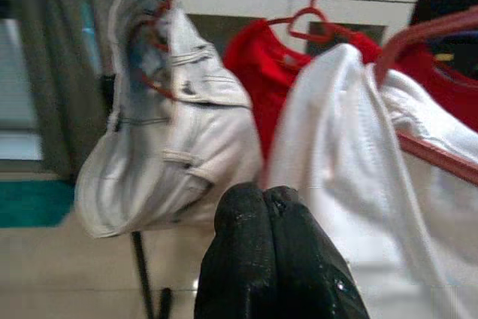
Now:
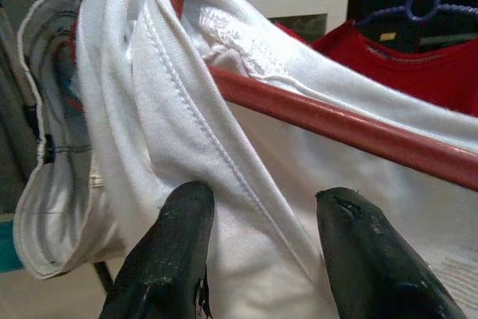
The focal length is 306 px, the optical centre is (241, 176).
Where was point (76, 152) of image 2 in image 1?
[135, 125]
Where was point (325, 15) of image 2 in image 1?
[384, 26]
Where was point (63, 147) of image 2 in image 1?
[127, 118]
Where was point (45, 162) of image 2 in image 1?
[114, 131]
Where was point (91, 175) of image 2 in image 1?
[163, 149]
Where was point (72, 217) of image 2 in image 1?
[125, 186]
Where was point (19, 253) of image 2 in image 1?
[79, 210]
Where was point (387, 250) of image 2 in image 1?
on the gripper
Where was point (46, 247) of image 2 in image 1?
[100, 209]
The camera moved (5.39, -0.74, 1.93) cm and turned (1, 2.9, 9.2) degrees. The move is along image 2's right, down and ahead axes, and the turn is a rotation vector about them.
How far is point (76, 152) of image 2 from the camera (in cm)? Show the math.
In image 1: (135, 125)
Lens distortion: small
Without the rotation = (135, 125) rotated by (-1, -2.9, -9.2) degrees = (111, 149)
Shift in x = 111 - 76 = 35 px
Pixels from centre = 111 - 241 = -130 px
Depth = (focal length · move right - pixels from centre · move ahead) / shift = (306 · 5.39 - (-130) · 1.93) / 35 = (1649.34 - (-250.9)) / 35 = 1900.24 / 35 = 54.3 cm
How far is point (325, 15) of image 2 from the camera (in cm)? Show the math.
In image 1: (384, 26)
Lens distortion: small
Without the rotation = (384, 26) rotated by (-1, -2.9, -9.2) degrees = (340, 16)
Shift in x = 340 - 325 = 15 px
Pixels from centre = 340 - 241 = 99 px
Depth = (focal length · move right - pixels from centre · move ahead) / shift = (306 · 5.39 - 99 · 1.93) / 15 = (1649.34 - 191.07) / 15 = 1458.27 / 15 = 97.2 cm
